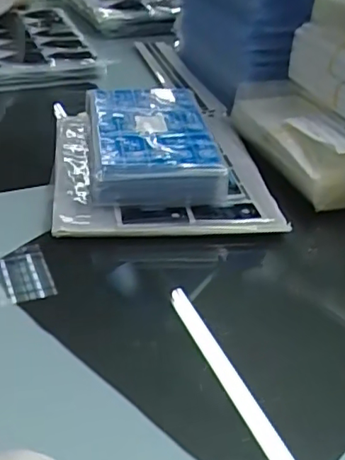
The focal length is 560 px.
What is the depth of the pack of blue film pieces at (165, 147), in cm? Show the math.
Edges: (89, 169), (228, 169)
Real size ≈ 14.3 cm
Apparent size = 228 - 89 = 139 px
Distance from the camera = focal length * real size / apparent size = 560 * 14.3 / 139 = 57.6 cm
